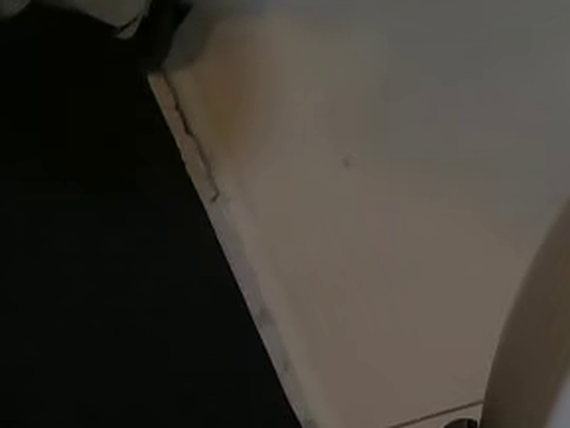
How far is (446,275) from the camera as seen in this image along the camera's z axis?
32.9 cm

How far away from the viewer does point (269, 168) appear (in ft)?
1.043

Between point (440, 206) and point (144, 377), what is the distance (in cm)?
15.1

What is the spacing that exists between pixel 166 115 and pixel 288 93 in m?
0.046

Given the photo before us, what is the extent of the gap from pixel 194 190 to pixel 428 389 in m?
0.135

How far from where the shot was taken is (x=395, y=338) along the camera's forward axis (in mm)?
343

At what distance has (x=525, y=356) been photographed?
75mm

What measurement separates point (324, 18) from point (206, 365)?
0.157 metres

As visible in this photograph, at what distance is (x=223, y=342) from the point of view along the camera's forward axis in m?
0.350

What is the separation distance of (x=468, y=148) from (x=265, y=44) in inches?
3.37

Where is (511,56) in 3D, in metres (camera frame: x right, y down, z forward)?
(0.085, -0.059, 0.296)

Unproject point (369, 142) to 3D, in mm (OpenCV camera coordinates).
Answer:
(33, -27, 311)

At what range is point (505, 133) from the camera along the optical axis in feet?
1.003

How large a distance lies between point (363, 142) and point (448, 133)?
0.033 meters

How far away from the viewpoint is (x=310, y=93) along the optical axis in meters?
0.306

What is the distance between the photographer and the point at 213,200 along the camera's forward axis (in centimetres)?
32.5

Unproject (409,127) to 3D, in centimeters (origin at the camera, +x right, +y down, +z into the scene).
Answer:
(4.8, -3.3, 30.8)

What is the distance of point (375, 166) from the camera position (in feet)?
1.032
